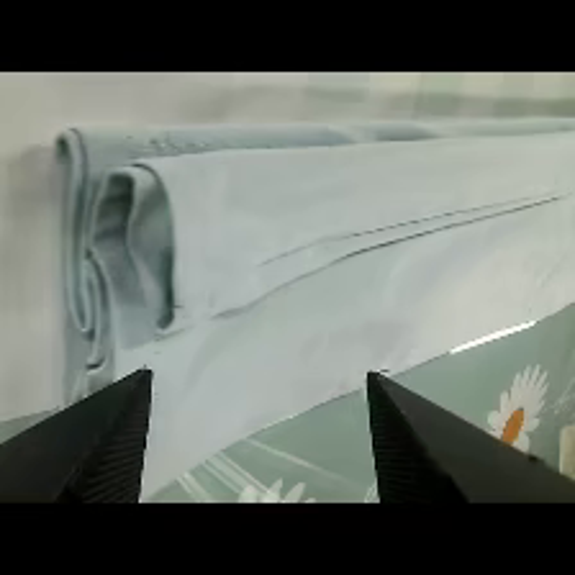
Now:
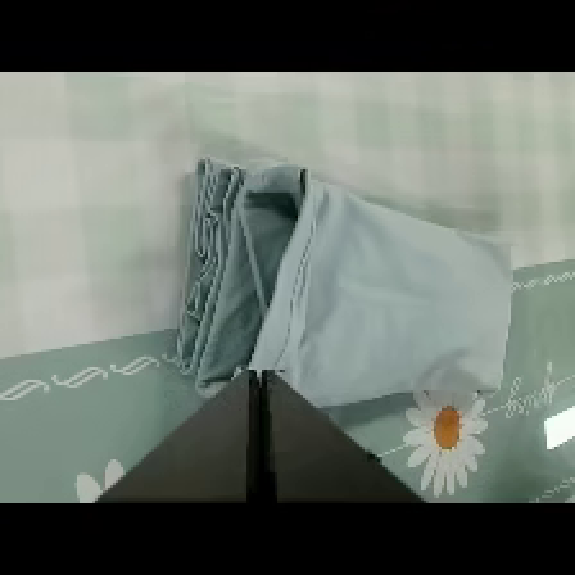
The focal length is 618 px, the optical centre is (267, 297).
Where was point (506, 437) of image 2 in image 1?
[548, 434]
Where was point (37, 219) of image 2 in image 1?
[245, 205]
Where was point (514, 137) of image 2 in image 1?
out of view
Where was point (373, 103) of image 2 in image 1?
out of view
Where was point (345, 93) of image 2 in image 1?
out of view
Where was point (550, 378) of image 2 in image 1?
out of view
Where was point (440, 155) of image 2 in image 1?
out of view
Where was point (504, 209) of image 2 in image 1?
out of view
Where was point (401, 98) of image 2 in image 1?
out of view
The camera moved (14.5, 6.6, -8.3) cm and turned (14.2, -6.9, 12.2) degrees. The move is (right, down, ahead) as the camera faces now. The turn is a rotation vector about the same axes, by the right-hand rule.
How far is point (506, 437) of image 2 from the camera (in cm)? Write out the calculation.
In image 1: (548, 434)
Lens distortion: small
With the camera's turn undone = (548, 434) rotated by (-14.2, 6.9, -12.2) degrees = (716, 539)
Parallax in x = 716 - 506 = 210 px
Pixels from centre = 716 - 267 = 449 px
Depth = (focal length × move right - pixels from centre × move ahead) / parallax = (618 × 14.5 - 449 × (-8.3)) / 210 = (8961 - (-3726.7)) / 210 = 12687.7 / 210 = 60.4 cm
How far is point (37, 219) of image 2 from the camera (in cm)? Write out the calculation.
In image 1: (245, 205)
Lens distortion: small
With the camera's turn undone = (245, 205) rotated by (-14.2, 6.9, -12.2) degrees = (317, 357)
Parallax in x = 317 - 37 = 280 px
Pixels from centre = 317 - 267 = 50 px
Depth = (focal length × move right - pixels from centre × move ahead) / parallax = (618 × 14.5 - 50 × (-8.3)) / 280 = (8961 - (-415)) / 280 = 9376 / 280 = 33.5 cm
